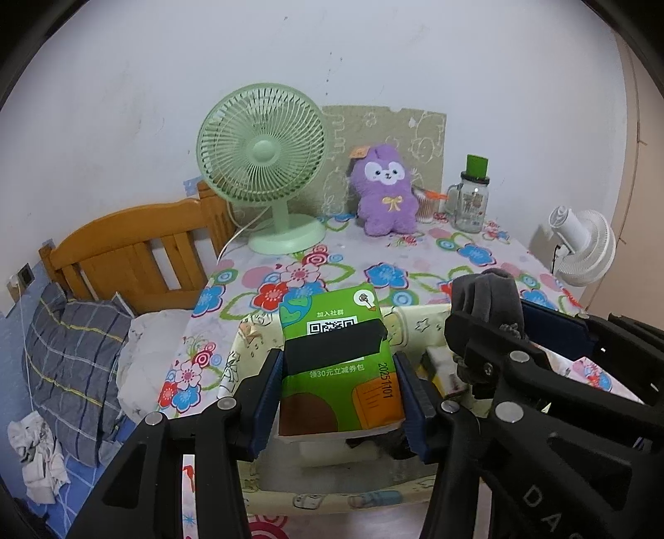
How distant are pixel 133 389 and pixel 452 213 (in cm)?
81.7

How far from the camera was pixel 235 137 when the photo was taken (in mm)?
320

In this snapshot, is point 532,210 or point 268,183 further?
point 532,210

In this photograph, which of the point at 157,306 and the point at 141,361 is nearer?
the point at 141,361

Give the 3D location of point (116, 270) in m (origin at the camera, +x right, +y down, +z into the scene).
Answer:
(-0.734, -0.065, 0.625)

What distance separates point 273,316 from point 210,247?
554mm

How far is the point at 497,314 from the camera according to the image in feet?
0.311

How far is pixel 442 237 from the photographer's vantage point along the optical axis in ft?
1.742

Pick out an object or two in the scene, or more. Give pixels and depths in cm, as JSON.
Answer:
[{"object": "green tissue pack", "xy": [338, 357], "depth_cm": 10.7}]

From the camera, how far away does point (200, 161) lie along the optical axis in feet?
1.099

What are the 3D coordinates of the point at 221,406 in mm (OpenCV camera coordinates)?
(-38, 39, 74)

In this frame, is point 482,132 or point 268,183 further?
point 482,132

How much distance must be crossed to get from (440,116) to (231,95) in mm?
505

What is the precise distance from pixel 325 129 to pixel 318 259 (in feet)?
0.783

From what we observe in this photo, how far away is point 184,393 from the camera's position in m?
0.254

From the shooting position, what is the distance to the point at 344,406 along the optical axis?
0.308 ft

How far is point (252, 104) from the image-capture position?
11.69 inches

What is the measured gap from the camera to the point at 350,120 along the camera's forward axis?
508 mm
